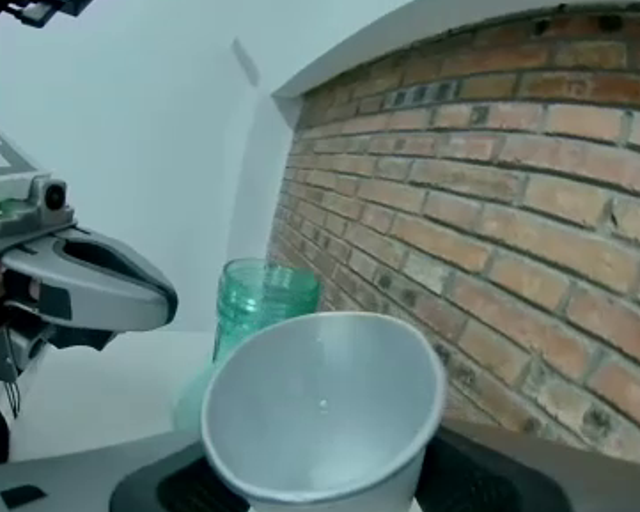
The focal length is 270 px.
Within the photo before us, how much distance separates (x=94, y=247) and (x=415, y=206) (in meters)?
0.493

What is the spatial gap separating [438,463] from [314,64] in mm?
947

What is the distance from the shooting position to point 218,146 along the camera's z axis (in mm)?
1226

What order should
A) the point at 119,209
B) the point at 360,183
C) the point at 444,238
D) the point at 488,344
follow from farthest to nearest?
the point at 119,209 → the point at 360,183 → the point at 444,238 → the point at 488,344

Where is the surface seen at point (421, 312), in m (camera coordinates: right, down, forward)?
(0.182, 0.100, 0.451)

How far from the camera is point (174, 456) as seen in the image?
5.4 cm

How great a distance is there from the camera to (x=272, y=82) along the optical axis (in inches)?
45.61

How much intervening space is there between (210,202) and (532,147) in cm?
130.8

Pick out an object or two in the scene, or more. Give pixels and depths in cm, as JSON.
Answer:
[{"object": "cup", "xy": [325, 420], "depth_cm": 9.4}]

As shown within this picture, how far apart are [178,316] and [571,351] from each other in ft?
5.357

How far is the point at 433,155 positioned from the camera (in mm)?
475

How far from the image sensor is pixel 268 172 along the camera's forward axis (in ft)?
4.212

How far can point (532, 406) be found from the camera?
0.253 meters

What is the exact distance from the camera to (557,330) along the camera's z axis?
0.251 meters

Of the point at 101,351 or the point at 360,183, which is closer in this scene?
the point at 101,351

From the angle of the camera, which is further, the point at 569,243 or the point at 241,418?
the point at 569,243

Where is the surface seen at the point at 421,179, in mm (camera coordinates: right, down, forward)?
(195, -152, 496)

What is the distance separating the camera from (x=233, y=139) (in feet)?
4.058
